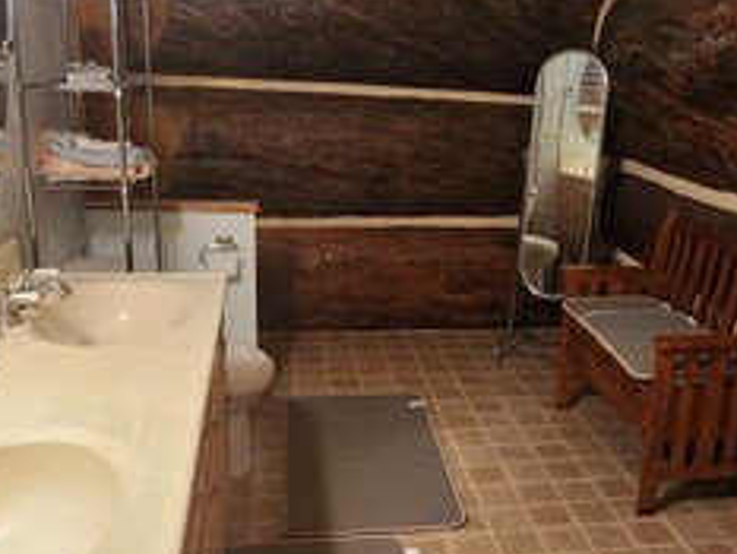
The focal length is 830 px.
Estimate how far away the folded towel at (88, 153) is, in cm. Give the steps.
Opposite edges: (34, 150), (156, 162)
Actual size ≈ 35.1 cm
Size in the image = sqrt((156 - 34)^2 + (162 - 150)^2) = 123 px
Distance from the camera = focal length * actual size / size in the image = 830 * 35.1 / 123 = 236.9 cm
